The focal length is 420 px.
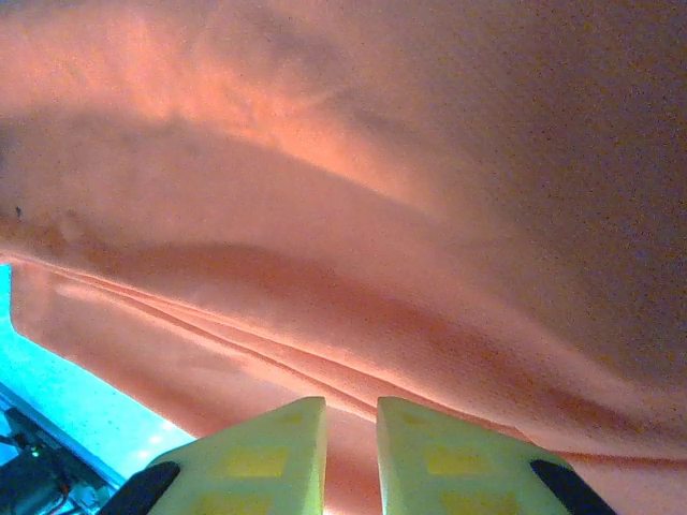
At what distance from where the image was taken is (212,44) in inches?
5.68

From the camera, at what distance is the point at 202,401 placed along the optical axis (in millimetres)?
231

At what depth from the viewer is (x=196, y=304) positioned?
0.594 ft

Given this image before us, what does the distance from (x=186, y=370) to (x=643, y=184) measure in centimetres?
22.0

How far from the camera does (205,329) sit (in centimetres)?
19.7

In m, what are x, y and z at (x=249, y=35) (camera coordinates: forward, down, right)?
(0.135, -0.073, -0.031)

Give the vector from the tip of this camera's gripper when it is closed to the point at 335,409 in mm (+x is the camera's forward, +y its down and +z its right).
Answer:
(82, 27, -5)

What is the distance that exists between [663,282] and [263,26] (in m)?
0.132

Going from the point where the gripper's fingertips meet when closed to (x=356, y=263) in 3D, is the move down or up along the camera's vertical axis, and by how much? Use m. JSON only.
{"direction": "up", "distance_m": 0.034}

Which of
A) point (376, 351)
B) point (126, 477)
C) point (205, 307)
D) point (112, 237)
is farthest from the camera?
point (126, 477)

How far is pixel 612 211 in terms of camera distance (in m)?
0.098

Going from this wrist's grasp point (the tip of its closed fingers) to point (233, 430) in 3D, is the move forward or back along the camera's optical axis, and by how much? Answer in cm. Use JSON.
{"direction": "back", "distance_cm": 1.9}

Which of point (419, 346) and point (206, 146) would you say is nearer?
point (419, 346)

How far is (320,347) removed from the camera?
16.2 cm

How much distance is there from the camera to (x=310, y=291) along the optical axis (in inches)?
6.25

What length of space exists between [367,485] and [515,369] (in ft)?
0.296

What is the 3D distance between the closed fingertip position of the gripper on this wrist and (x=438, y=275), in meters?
0.055

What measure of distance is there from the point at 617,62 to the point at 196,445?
11.1 centimetres

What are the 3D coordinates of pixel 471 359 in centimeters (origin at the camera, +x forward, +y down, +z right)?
(13.2, 3.1, 4.0)

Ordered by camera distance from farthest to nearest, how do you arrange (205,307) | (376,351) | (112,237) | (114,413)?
(114,413) > (112,237) > (205,307) > (376,351)

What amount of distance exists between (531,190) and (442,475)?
7.4 cm

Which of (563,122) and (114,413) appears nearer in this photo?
(563,122)

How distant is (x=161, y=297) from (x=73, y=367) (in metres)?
0.211

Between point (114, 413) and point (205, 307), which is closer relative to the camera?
point (205, 307)

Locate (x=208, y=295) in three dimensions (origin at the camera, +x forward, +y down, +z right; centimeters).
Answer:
(18.1, 1.5, -5.9)

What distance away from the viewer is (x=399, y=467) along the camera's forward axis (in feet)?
0.204

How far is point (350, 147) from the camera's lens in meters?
0.130
